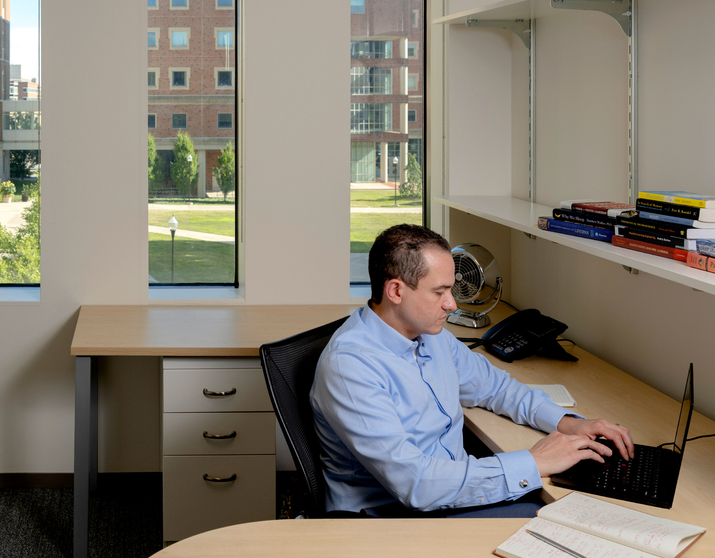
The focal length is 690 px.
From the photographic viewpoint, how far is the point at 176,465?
7.98 ft

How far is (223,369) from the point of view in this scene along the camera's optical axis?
243 centimetres

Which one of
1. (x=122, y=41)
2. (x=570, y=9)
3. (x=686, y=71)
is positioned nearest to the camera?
(x=686, y=71)

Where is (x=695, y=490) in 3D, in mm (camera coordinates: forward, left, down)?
(1446, -712, 446)

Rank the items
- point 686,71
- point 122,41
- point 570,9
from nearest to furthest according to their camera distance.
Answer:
point 686,71 < point 570,9 < point 122,41

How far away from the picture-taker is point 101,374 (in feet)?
10.3

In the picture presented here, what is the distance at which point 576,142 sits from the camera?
8.24 ft

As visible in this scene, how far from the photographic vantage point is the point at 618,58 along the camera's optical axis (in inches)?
86.4

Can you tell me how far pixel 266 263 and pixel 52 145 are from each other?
1032mm

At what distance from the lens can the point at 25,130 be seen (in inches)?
125

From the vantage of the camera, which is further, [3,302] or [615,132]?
[3,302]

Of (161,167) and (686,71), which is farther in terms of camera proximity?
(161,167)

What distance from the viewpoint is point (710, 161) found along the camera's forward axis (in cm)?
177

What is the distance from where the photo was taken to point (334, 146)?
121 inches

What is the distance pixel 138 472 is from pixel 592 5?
8.74ft

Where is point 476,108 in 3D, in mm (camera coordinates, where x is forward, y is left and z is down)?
(3120, -540, -775)

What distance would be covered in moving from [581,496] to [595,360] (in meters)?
1.07

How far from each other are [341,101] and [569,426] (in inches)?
74.0

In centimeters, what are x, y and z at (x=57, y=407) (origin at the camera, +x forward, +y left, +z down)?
(310, 134, 57)

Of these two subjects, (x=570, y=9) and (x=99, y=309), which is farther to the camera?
(x=99, y=309)

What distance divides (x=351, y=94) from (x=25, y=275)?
1738 mm

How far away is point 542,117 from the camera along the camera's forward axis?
2837 millimetres

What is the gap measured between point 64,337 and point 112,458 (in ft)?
1.99
